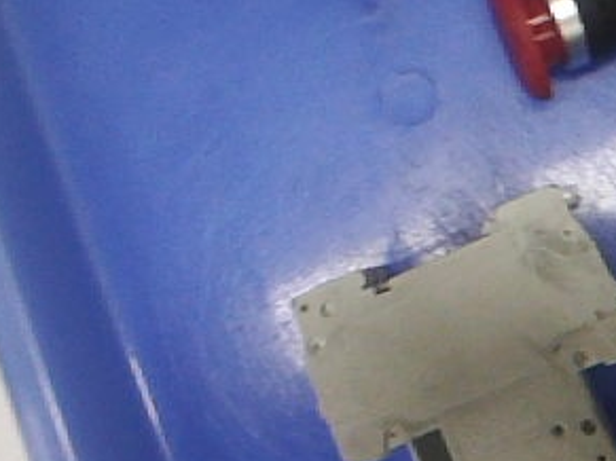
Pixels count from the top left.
(1) how far away is pixel <43, 30> from the camera in this shot
[centimetres] Tell me briefly.
Solution: Somewhere near 32.3 cm.
(2) how far away is pixel <437, 398> from the camera in this shot
[centimetres] Tell me briefly.
Solution: Somewhere near 25.3 cm.
(3) how far away is pixel <219, 195> from the camera in this shot
[centimetres] Tell me briefly.
Solution: Somewhere near 30.5 cm.
(4) how far away is pixel <104, 49> from the camera in this shot
[centimetres] Tell me briefly.
Solution: Somewhere near 31.7 cm.
(5) how far away is pixel <538, 7> from the camera in this shot
[centimetres] Tell me briefly.
Solution: Somewhere near 25.6 cm.
(6) how far away is pixel <392, 356> from the camera in this shot
[centimetres] Tell me briefly.
Solution: Somewhere near 25.6 cm.
